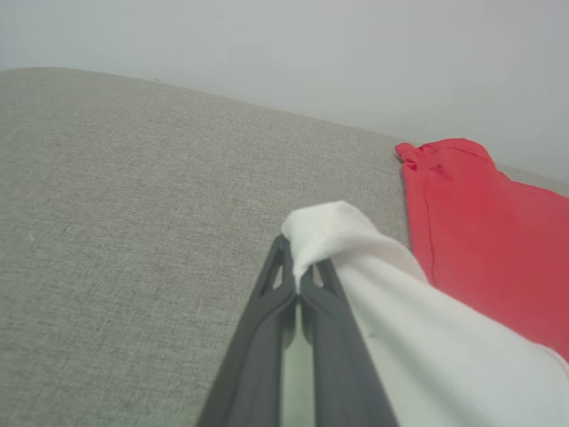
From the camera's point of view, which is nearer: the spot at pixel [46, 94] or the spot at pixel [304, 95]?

the spot at pixel [46, 94]

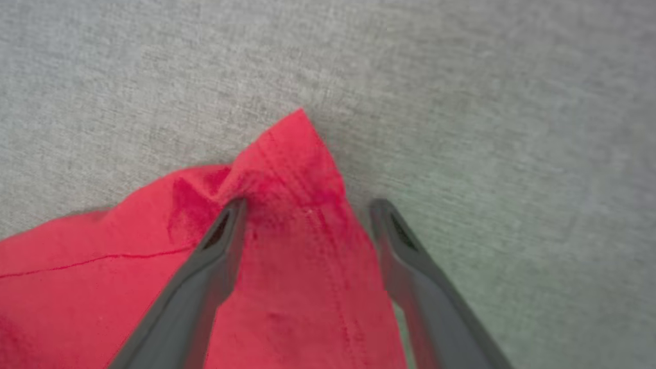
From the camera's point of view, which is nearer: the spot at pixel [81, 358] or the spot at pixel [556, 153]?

the spot at pixel [556, 153]

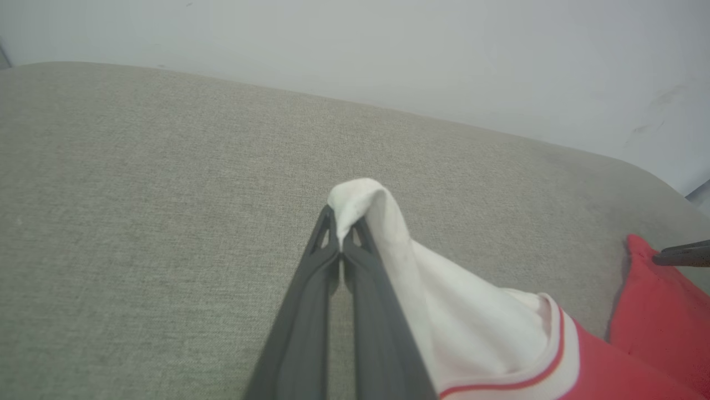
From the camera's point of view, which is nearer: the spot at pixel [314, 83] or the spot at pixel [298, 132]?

the spot at pixel [298, 132]

